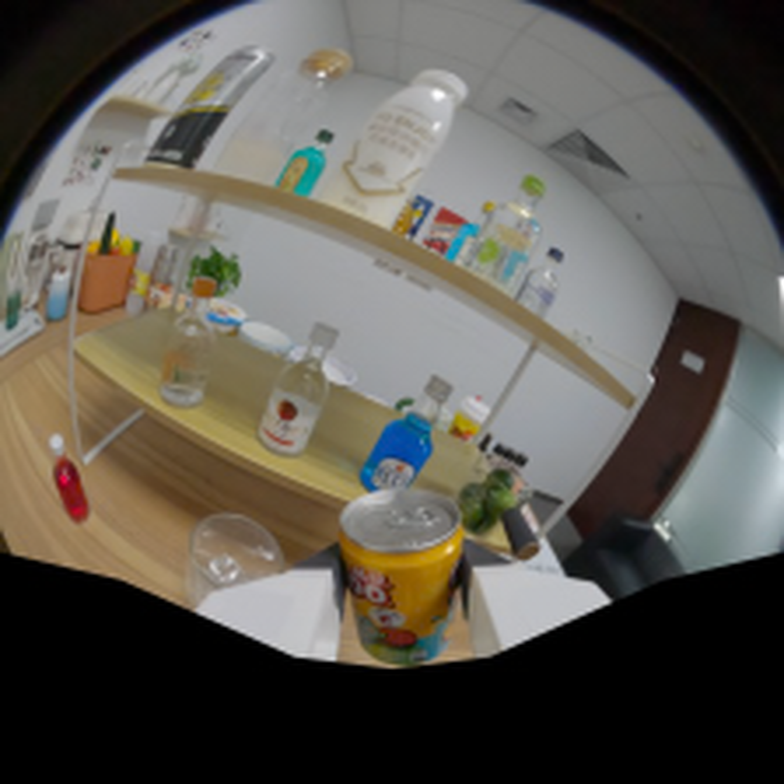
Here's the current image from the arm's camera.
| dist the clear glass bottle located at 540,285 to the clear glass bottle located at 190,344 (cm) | 31 |
